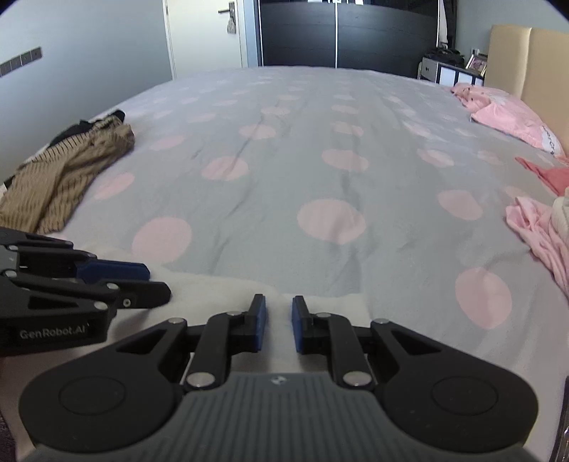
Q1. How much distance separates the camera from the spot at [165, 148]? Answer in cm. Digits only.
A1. 44.2

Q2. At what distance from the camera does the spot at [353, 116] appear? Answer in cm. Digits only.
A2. 55.3

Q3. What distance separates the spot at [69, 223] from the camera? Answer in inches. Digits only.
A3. 11.7

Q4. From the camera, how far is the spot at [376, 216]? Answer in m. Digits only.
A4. 0.282

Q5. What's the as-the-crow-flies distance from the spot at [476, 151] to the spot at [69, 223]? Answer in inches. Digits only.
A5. 30.0

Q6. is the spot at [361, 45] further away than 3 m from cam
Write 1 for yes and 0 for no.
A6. 0

